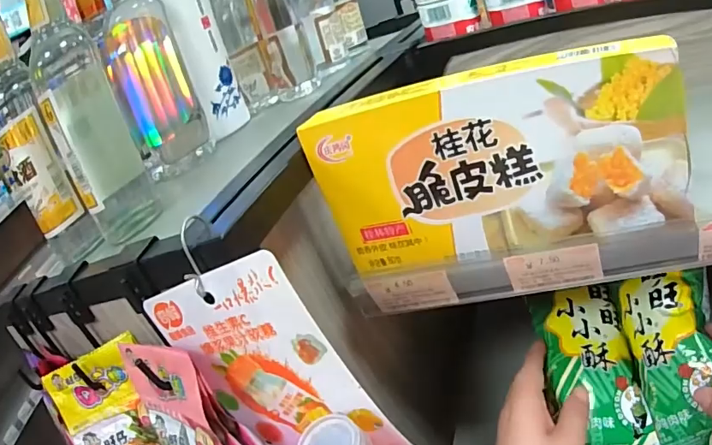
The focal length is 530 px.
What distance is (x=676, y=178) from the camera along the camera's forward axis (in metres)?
0.239

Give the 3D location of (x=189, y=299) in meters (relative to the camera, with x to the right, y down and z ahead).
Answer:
(-0.090, 0.037, 0.266)

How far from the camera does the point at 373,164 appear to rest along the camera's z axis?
30.1 cm

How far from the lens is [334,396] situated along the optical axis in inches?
10.71

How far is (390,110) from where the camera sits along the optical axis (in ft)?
0.926

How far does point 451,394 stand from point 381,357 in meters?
0.134

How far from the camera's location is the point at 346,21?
2.303 ft

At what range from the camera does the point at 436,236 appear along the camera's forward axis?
1.019ft

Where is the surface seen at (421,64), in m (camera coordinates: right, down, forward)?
(0.058, -0.156, 0.507)

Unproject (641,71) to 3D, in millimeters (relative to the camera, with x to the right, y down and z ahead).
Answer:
(131, -76, 219)

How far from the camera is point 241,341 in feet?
0.881

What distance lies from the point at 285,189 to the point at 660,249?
8.42 inches

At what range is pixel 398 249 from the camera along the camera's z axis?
32.7cm

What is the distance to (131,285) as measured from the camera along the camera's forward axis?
28.5 centimetres
